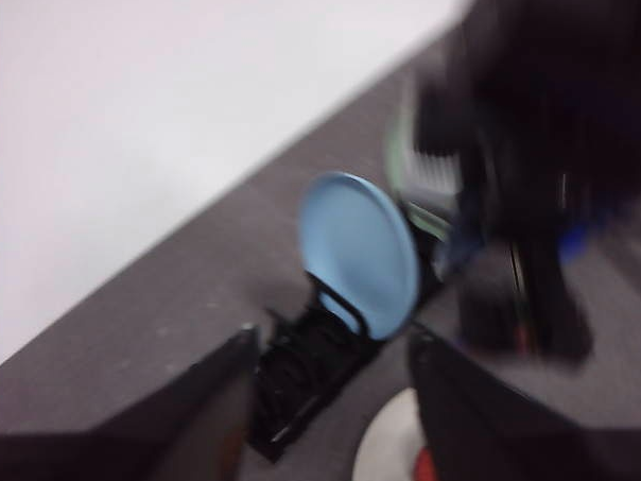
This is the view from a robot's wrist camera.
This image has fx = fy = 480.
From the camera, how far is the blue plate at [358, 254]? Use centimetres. 56.7 centimetres
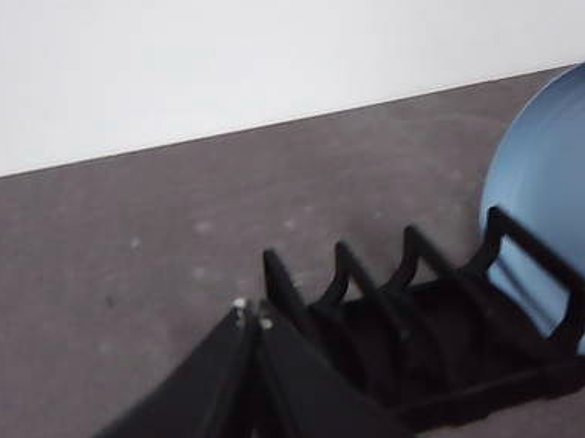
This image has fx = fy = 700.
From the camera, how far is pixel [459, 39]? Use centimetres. 86.1 centimetres
